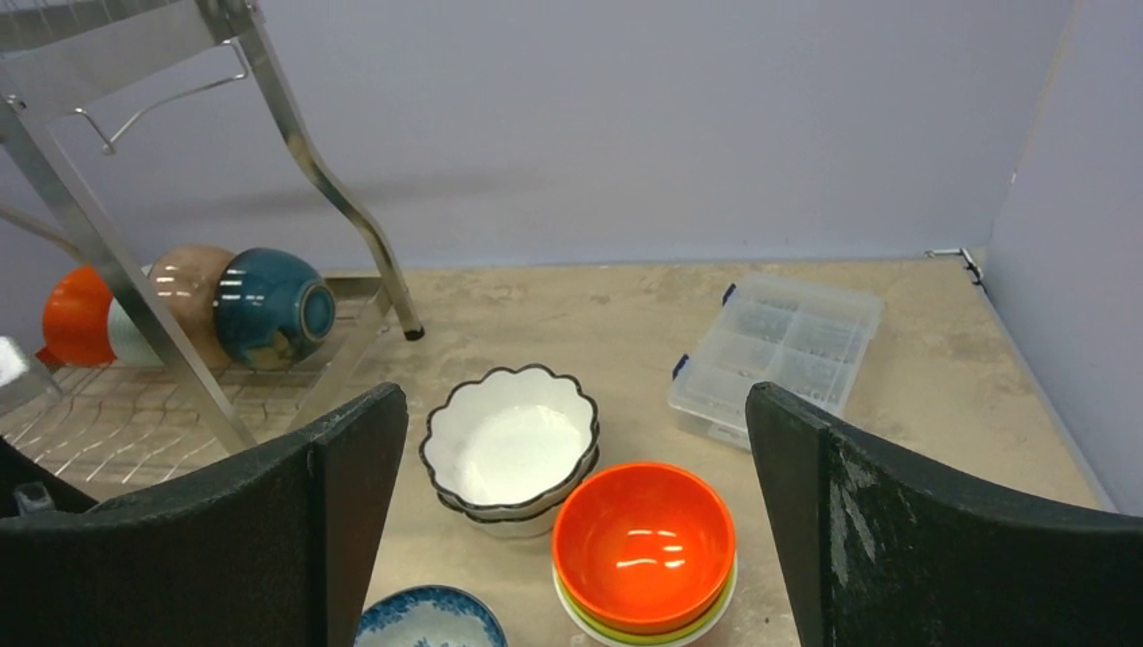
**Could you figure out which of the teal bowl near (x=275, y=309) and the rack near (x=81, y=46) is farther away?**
The teal bowl is deeper.

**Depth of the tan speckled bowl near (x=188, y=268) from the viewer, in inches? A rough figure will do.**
Approximately 22 inches.

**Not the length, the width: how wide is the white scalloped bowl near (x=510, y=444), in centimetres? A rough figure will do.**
Somewhere near 14 centimetres.

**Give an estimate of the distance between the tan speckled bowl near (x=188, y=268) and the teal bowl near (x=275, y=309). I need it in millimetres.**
Best guess: 102 millimetres.

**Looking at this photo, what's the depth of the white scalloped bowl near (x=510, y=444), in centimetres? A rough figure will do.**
Around 50 centimetres.

